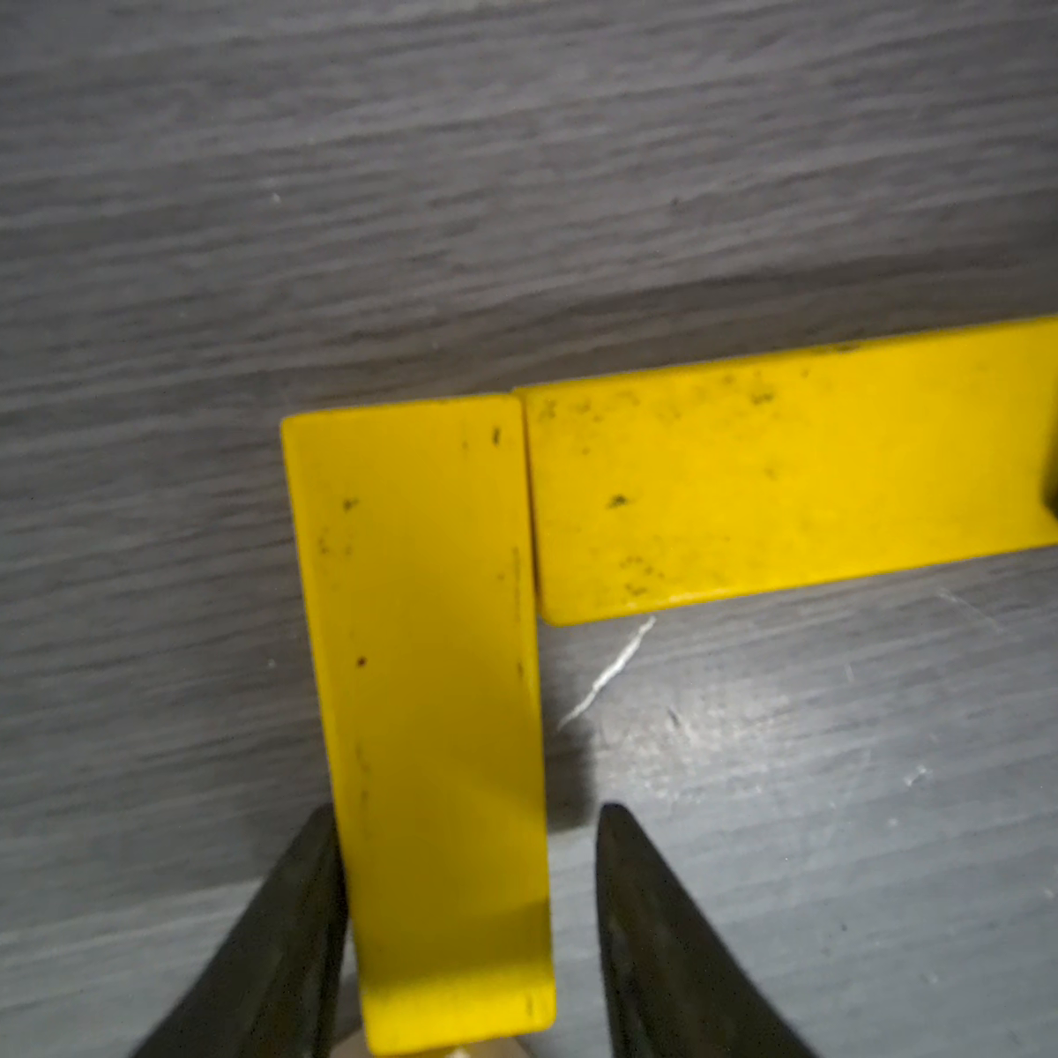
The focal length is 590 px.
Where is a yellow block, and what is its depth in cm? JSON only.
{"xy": [411, 509], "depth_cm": 6.6}
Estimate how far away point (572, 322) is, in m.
0.08
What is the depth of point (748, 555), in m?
0.07
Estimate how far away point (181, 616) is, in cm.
8.4
